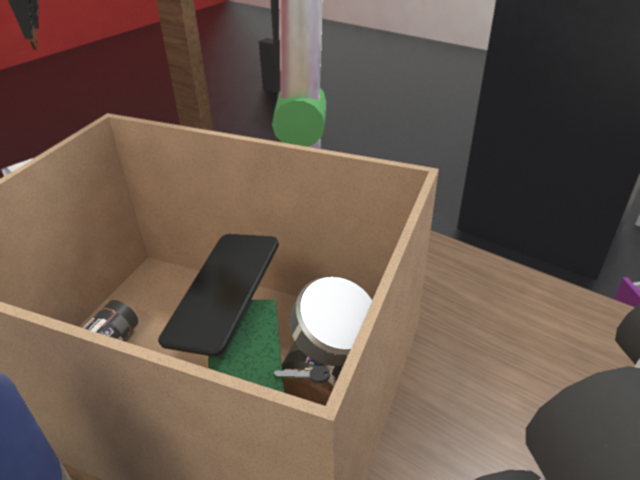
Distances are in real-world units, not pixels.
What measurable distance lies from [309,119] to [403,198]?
0.633 ft

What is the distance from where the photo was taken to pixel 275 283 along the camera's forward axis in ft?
2.288

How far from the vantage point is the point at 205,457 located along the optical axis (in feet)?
1.289

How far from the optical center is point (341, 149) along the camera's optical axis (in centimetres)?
252.0

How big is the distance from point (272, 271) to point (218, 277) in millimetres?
161

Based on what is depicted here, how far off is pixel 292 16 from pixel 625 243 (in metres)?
1.750

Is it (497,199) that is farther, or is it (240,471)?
(497,199)

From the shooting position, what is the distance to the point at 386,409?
53.2cm

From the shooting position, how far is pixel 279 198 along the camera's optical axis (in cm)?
60.9

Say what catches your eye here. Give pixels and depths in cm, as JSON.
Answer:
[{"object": "key", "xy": [313, 374], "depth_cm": 47.5}]

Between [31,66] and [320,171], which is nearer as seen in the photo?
[320,171]

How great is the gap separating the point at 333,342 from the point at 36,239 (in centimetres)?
34.0

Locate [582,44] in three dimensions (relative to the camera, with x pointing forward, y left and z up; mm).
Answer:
(1433, -707, 527)

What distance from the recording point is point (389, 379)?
0.504 meters

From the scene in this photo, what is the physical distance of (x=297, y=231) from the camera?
0.629 metres

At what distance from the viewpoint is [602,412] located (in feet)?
0.793

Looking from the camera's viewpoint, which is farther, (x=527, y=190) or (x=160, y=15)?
(x=160, y=15)

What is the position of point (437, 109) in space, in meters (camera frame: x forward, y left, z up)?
(2.854, -0.631, 0.700)
